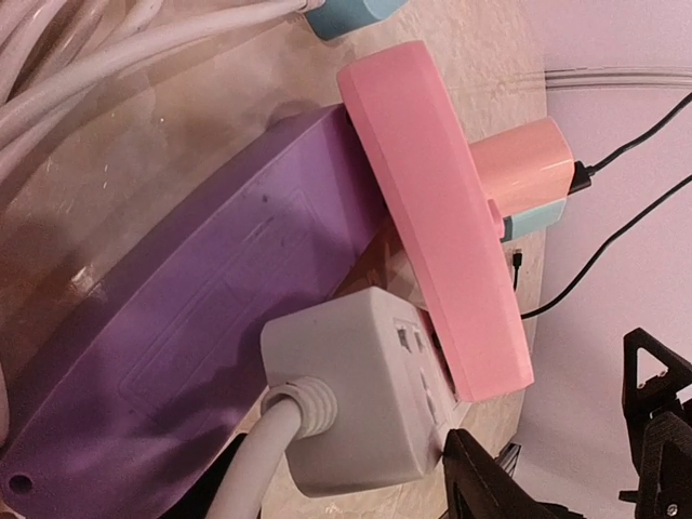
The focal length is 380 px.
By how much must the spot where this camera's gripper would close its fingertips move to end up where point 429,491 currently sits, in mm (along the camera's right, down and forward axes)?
(74, 159, 203)

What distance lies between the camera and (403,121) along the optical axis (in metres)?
0.105

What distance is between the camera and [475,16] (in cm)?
30.6

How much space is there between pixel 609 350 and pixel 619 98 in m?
0.485

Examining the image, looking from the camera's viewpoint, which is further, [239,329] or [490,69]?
[490,69]

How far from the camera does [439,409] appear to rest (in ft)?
0.353

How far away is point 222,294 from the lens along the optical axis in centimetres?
9.5

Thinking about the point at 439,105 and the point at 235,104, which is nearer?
the point at 439,105

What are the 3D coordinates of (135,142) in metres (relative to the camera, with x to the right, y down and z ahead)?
(-0.064, -0.036, 0.100)

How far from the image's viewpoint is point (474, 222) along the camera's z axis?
0.366ft

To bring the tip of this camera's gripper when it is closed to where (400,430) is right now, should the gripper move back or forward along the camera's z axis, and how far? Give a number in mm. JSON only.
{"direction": "back", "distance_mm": 18}

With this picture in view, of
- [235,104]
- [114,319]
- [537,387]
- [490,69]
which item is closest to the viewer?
[114,319]

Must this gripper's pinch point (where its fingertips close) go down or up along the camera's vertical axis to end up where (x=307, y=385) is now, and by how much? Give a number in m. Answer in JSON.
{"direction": "up", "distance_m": 0.024}

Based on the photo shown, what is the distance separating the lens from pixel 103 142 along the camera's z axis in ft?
0.301

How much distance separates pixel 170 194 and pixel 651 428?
1.018ft

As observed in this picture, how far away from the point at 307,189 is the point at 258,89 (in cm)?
5.2

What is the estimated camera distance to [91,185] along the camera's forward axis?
0.298 feet

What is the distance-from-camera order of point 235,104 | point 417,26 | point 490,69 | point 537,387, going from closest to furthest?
point 235,104 → point 417,26 → point 490,69 → point 537,387

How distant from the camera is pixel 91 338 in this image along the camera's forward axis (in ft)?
0.227

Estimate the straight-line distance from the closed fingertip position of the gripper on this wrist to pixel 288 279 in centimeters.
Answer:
5.2

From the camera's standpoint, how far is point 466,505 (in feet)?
0.238

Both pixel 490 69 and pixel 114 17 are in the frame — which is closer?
pixel 114 17

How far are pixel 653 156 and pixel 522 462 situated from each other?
635 millimetres

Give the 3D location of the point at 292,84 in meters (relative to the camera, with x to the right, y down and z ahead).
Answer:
(-0.023, -0.072, 0.146)

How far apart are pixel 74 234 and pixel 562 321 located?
28.33 inches

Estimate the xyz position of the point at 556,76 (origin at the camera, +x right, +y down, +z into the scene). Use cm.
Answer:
(42.6, -37.4, 63.6)

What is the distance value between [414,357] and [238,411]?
0.052m
